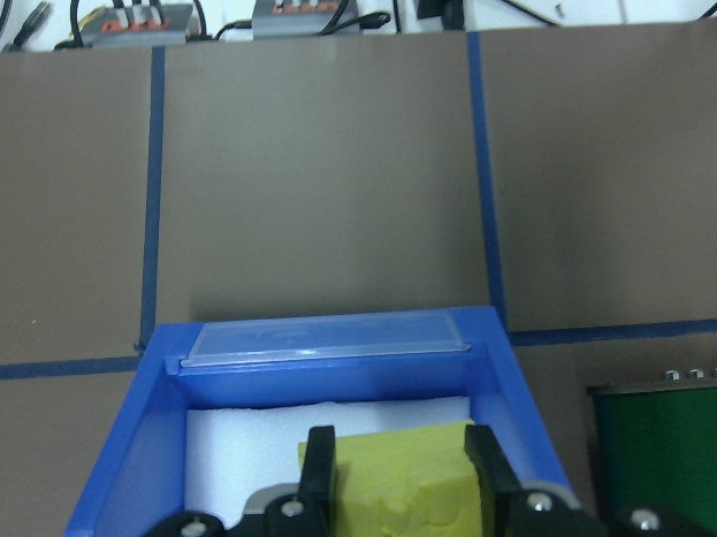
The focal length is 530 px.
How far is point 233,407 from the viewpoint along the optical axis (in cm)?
32.3

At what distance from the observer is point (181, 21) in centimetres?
43.0

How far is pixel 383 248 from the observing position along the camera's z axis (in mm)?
374

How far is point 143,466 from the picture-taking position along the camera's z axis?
258 mm

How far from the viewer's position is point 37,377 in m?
0.35

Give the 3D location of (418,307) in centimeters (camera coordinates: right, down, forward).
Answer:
(4.1, 2.7, 36.5)

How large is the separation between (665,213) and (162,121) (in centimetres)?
37.2

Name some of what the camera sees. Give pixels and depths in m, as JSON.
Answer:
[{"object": "yellow block", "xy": [388, 491], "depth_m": 0.131}]

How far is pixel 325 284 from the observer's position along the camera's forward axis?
14.50 inches

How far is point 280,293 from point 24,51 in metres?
0.31

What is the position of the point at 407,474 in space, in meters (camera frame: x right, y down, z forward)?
(0.013, 0.053, 0.136)

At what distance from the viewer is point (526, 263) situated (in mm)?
372

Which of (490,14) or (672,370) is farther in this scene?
(490,14)

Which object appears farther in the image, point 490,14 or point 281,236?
point 490,14

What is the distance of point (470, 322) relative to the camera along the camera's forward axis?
0.31m

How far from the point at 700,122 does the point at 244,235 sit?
0.35m

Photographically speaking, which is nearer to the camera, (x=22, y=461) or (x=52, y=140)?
(x=22, y=461)

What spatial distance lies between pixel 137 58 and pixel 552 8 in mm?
342
